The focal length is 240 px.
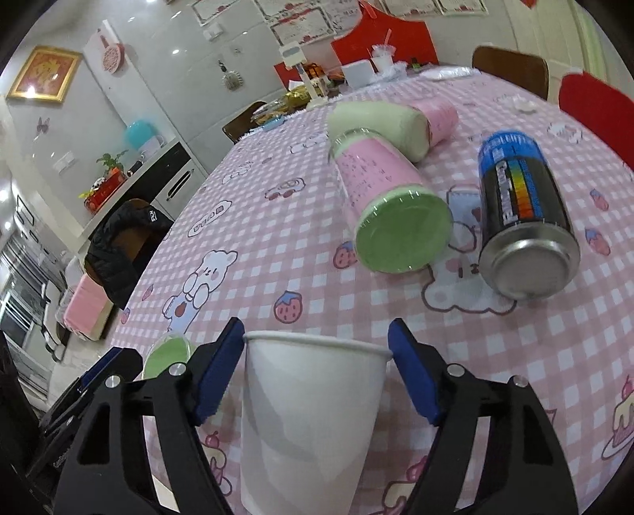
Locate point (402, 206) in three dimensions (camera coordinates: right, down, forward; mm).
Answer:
(48, -29, 126)

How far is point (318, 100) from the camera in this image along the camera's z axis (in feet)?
2.125

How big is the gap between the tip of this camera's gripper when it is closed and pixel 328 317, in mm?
42

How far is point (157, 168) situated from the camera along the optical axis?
3.603 ft

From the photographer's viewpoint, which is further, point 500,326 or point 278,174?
point 278,174

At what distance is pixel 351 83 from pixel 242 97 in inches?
27.12

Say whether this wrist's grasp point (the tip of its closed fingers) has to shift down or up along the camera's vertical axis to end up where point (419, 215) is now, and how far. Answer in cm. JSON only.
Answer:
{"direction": "up", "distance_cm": 6.2}

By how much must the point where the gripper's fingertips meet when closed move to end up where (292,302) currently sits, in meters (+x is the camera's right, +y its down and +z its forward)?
(-0.020, -0.002, 0.065)

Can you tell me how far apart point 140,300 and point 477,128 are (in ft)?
1.865

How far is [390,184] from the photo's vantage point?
0.428 feet

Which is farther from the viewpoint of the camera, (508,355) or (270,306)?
(270,306)

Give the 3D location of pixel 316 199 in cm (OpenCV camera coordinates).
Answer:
(0.2, -6.9, 27.7)

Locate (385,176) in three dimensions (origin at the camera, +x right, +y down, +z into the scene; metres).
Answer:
(0.042, -0.049, 0.136)

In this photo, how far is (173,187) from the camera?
119.6 centimetres

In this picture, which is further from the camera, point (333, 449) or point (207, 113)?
point (207, 113)

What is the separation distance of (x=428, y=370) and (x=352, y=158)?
0.151 metres

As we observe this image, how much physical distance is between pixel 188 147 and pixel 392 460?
5.578ft

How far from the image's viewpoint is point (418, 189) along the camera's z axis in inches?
4.84

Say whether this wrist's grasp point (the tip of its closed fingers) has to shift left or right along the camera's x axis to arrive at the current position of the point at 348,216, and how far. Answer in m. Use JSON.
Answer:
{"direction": "right", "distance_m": 0.020}

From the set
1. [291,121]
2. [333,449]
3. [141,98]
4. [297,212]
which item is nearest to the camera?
[333,449]

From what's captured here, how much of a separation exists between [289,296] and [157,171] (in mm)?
1346

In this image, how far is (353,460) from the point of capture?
76mm

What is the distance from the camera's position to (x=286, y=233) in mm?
257

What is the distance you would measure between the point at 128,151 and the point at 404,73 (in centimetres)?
153.2

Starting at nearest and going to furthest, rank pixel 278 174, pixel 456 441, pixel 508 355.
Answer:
pixel 456 441 → pixel 508 355 → pixel 278 174

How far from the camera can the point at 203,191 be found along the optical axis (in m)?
0.506

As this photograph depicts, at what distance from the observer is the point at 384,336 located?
143 mm
